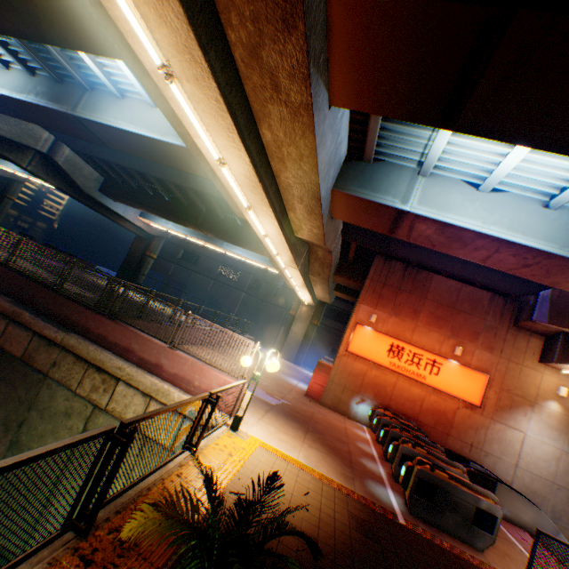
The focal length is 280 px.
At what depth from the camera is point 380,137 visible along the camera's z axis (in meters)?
8.58

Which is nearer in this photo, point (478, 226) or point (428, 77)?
point (428, 77)

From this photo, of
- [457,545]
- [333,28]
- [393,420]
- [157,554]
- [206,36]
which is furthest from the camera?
[393,420]

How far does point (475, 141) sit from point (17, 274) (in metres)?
15.3

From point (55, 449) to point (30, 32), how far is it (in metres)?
11.3

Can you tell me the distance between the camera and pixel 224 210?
21.5 metres

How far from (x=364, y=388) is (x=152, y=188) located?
2230cm

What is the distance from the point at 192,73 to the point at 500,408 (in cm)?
1770

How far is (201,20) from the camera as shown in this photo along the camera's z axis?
13.3ft

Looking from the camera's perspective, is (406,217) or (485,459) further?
(485,459)

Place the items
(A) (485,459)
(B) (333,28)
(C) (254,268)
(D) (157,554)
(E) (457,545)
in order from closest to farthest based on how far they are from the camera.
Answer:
(D) (157,554) < (B) (333,28) < (E) (457,545) < (A) (485,459) < (C) (254,268)

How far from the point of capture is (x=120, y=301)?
31.1ft

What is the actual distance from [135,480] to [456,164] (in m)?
10.5

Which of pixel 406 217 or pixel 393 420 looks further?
pixel 393 420

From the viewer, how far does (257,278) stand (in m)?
44.3

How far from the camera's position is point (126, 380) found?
27.4 ft

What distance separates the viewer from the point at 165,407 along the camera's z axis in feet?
13.8

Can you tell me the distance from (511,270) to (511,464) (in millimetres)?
9880

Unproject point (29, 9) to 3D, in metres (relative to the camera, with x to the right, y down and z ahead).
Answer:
(-6.35, -6.86, 7.10)

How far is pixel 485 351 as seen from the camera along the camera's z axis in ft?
47.0

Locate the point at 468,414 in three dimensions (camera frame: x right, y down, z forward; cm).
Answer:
(894, 634, 1386)

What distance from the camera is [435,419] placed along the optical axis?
46.1 ft

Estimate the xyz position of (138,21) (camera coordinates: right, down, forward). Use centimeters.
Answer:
(-216, -388, 420)
